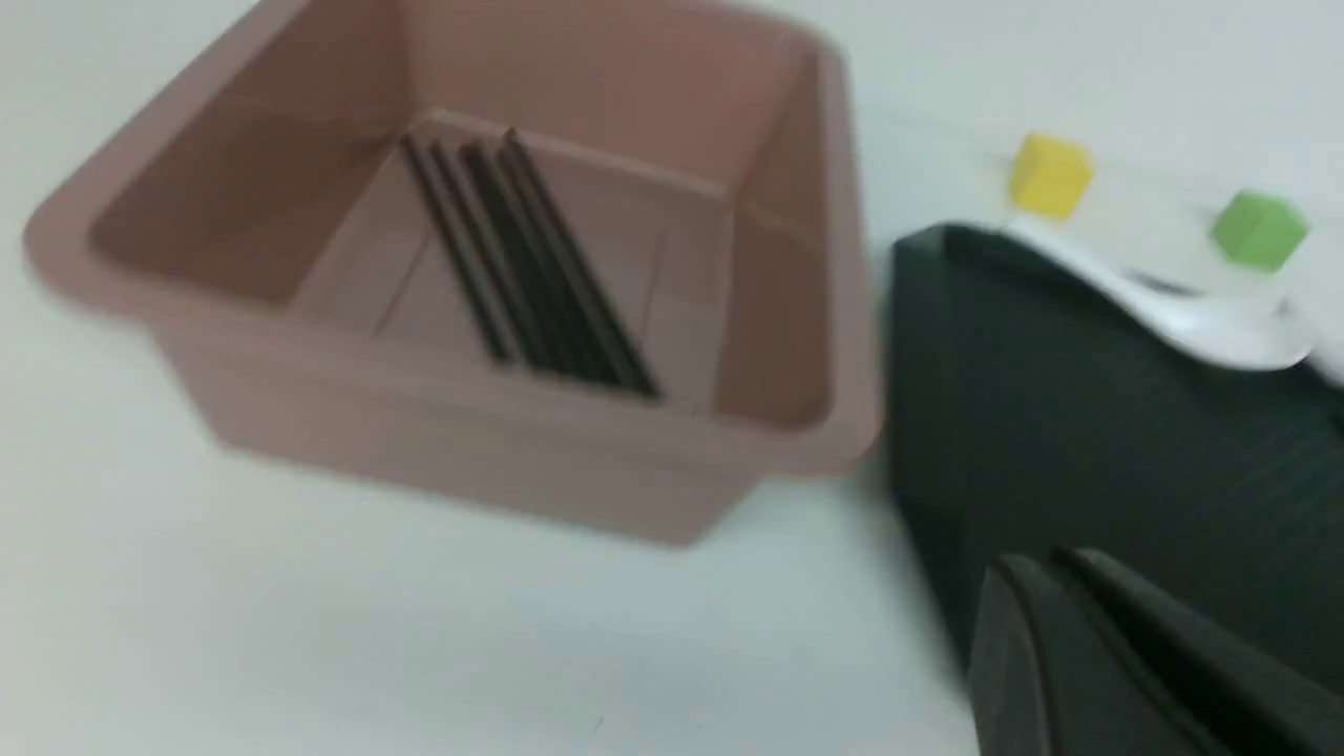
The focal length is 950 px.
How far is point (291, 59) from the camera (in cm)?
33.9
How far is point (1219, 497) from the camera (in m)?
0.416
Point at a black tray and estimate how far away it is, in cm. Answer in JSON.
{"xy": [1103, 441], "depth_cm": 42.4}
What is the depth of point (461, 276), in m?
0.395
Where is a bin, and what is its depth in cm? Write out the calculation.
Pixel: (504, 461)
Edges: (37, 272), (867, 272)
Apparent size = 867 - 37 = 830 px
True size ~ 23.5 cm
Depth = focal length * true size / apparent size = 950 * 23.5 / 830 = 26.9 cm
